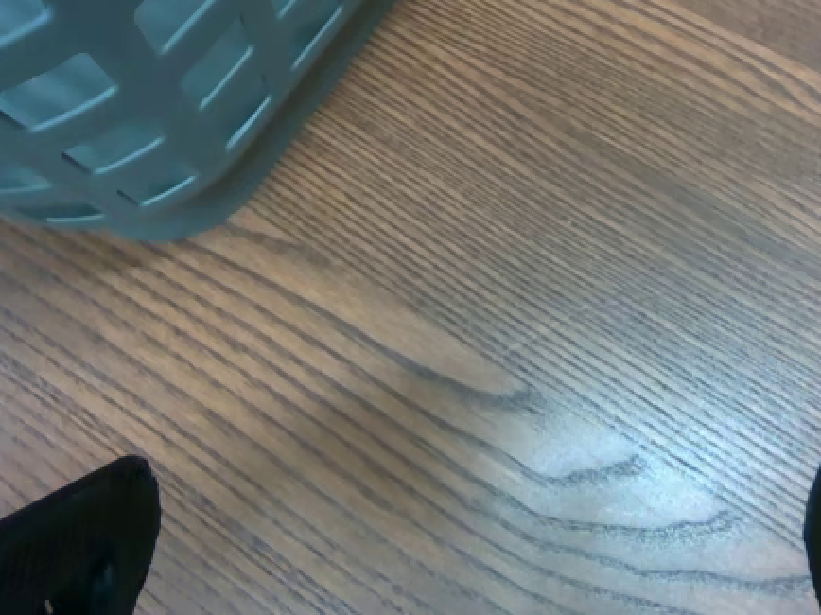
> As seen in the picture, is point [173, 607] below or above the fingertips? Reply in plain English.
In the picture, point [173, 607] is below the fingertips.
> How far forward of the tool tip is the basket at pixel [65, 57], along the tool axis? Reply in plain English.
The along-axis distance from the fingertips to the basket works out to 1.6 inches.
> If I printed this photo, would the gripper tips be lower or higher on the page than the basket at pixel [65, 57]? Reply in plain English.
The gripper tips are lower in the photo.
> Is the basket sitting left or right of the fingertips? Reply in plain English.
Relative to the gripper, the basket is on the left.
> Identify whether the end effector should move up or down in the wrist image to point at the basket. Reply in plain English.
In the gripper's camera frame, the direction toward the basket is up.
